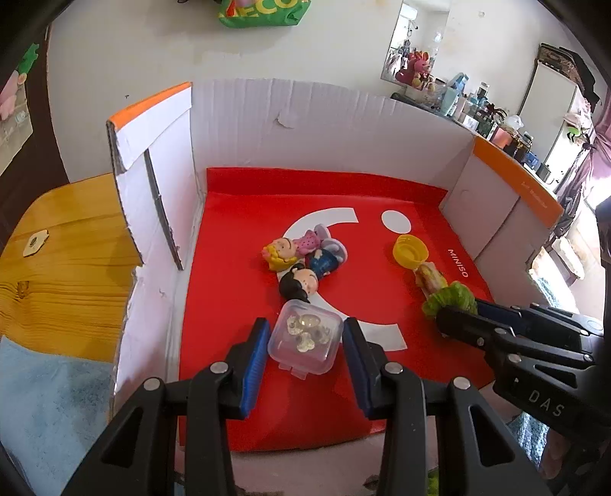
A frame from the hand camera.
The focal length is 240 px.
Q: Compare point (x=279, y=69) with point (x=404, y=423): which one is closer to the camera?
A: point (x=404, y=423)
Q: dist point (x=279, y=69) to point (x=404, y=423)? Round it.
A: 1.15 m
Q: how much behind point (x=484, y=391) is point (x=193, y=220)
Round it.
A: 0.06 m
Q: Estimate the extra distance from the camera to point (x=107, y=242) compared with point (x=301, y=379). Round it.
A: 0.04 m
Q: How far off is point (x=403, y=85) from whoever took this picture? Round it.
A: 0.88 m
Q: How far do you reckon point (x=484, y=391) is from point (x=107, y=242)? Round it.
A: 0.32 m
